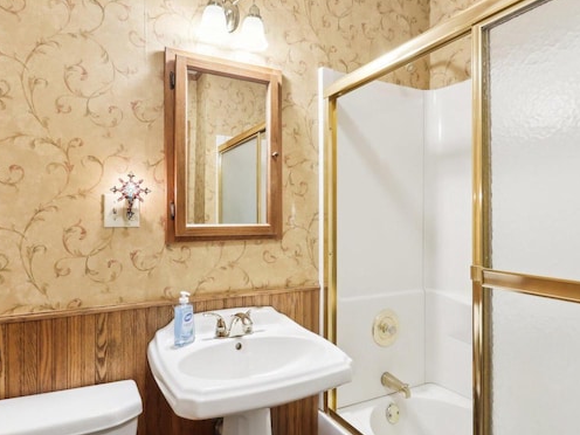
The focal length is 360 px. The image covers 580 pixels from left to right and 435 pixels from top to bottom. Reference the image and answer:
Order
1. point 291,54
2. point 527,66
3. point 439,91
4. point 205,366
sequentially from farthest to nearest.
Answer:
point 439,91, point 291,54, point 205,366, point 527,66

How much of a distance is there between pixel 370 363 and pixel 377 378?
9 cm

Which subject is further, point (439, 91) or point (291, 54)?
point (439, 91)

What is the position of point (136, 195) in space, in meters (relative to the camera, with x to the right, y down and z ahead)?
(-0.54, -0.08, 1.24)

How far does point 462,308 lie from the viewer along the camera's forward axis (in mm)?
1805

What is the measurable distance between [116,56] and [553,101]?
1344 millimetres

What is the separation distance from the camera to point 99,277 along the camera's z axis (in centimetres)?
120

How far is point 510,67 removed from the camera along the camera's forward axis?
1046 mm

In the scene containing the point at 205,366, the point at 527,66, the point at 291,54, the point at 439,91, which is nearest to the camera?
the point at 527,66

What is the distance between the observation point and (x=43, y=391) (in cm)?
111

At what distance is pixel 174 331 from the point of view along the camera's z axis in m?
1.21

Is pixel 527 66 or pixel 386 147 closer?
pixel 527 66

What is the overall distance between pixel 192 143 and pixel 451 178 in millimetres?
1309

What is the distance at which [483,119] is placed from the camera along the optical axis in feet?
3.51

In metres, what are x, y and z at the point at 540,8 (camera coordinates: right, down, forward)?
(0.63, -0.53, 0.96)

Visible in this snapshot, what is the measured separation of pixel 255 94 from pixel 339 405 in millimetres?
1429

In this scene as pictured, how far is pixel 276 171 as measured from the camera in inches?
60.2

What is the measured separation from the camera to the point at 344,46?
1.76 metres

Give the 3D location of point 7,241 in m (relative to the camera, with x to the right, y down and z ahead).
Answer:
(-0.88, 0.07, 1.08)

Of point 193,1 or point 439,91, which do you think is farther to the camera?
point 439,91

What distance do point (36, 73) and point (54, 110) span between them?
0.41ft

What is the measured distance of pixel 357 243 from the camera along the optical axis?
69.4 inches

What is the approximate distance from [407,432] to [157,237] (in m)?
1.46
